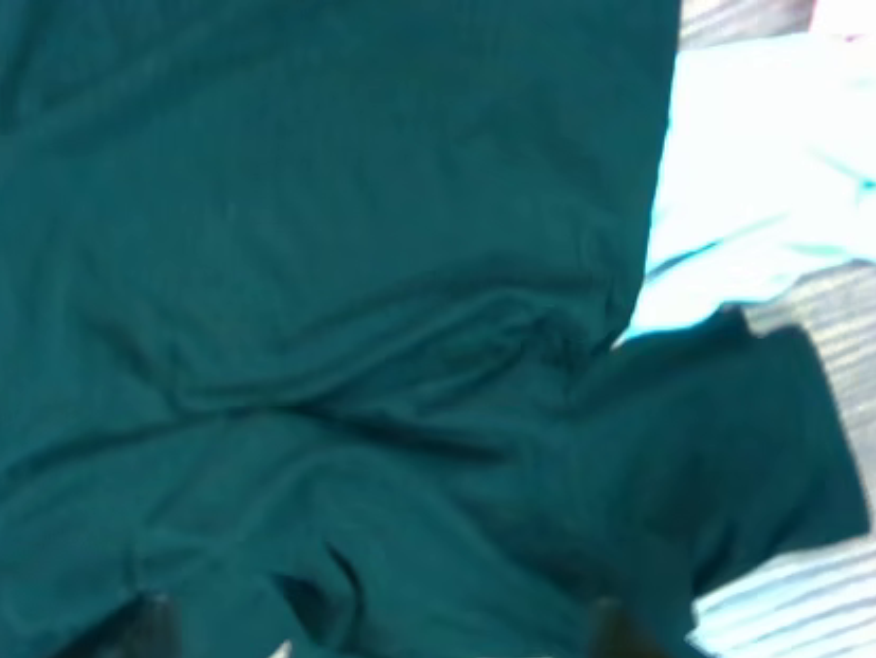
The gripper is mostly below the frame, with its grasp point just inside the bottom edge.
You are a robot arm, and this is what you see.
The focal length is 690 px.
Q1. Is the fingertip distance to the black fabric at (307, 424) shorter than 570 mm?
A1. Yes

Q2. I need to point straight at the light blue cloth at (866, 149). How much left/right, how much up/down? No need to be exact.
A2. Right: 219 mm, up: 38 mm

Q3. How far does the arm still need to advance before the fingertips are even with the light blue cloth at (866, 149)? No need to be exact.
A3. 253 mm

